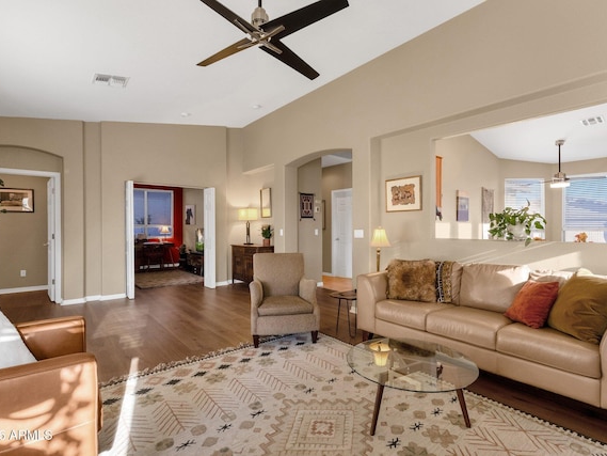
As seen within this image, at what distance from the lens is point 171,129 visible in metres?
6.78

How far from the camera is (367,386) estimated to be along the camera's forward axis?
2.71 meters

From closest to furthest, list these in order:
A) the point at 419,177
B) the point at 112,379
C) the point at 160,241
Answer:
the point at 112,379 → the point at 419,177 → the point at 160,241

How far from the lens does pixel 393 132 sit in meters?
4.37

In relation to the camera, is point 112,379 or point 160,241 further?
point 160,241

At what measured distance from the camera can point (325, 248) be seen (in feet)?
28.3

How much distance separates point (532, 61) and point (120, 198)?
6410mm

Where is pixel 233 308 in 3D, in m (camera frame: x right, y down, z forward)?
(-1.07, 1.23, 5.36)

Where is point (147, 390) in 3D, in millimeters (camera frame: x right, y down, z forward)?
(-1206, 1261, 2742)

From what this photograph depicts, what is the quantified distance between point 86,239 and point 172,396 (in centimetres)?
461

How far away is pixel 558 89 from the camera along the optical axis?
298 centimetres

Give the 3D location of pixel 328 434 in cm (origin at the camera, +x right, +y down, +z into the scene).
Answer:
(15, 127, 212)

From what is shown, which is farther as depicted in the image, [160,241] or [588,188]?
[160,241]

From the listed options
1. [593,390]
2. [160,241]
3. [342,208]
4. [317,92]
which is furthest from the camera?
[160,241]

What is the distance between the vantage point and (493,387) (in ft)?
8.74

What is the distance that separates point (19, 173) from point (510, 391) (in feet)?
24.3

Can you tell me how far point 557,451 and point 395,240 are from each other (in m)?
2.87

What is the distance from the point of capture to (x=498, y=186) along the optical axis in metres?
5.39

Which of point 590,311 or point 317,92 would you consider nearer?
point 590,311

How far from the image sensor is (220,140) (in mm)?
7274

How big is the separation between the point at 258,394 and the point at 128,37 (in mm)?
3671

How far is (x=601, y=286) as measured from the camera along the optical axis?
2331 mm

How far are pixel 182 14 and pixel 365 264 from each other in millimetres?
3565
